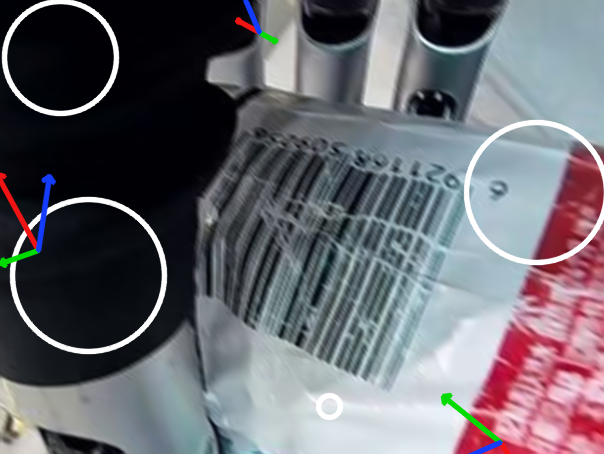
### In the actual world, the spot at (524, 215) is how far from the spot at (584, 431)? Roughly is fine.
Around 3 cm

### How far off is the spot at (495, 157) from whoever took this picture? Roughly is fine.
Around 8 cm

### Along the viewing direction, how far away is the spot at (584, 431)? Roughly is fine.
Around 6 cm

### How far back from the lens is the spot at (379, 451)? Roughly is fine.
Around 7 cm

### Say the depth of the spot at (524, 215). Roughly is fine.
Around 7 cm

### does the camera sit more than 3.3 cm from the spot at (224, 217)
Yes

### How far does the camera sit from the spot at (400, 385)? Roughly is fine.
Around 7 cm

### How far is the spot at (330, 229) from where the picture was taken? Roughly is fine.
Around 8 cm

